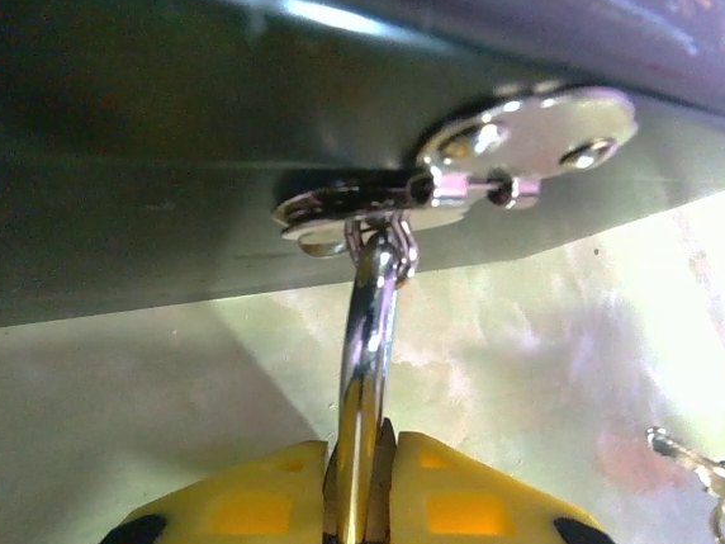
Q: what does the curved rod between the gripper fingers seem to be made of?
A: It looks like shiny, polished metal.
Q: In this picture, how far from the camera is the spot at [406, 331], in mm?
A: 131 mm
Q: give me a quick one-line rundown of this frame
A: Two yellow gripper fingers are around a curved silver rod that meets a small hinged latch on a dark surface, with a pale, blotchy surface behind.
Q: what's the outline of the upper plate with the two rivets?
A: Rounded, roughly oval
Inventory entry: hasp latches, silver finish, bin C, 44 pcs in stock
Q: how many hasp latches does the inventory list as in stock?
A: 44 pcs
